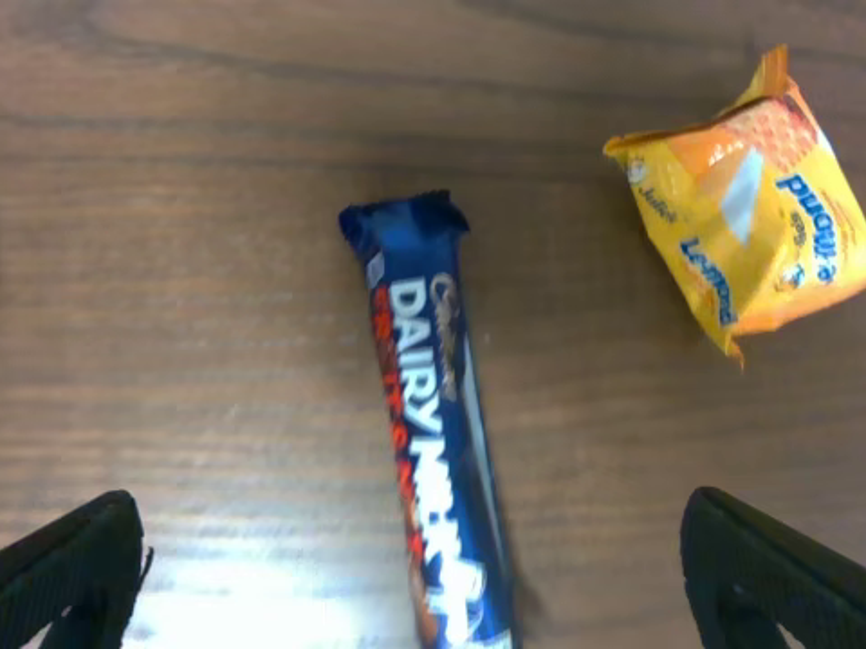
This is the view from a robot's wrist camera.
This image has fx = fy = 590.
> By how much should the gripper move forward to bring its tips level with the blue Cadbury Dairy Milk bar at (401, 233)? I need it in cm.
8.4
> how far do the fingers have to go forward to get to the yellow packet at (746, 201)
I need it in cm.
8.6
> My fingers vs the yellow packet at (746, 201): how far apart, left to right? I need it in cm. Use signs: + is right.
9.3
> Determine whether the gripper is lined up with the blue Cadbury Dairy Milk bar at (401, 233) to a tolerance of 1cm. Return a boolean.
false
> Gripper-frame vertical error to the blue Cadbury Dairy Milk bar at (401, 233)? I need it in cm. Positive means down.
-2.7
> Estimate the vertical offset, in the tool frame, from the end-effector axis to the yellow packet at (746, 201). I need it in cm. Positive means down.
-3.6
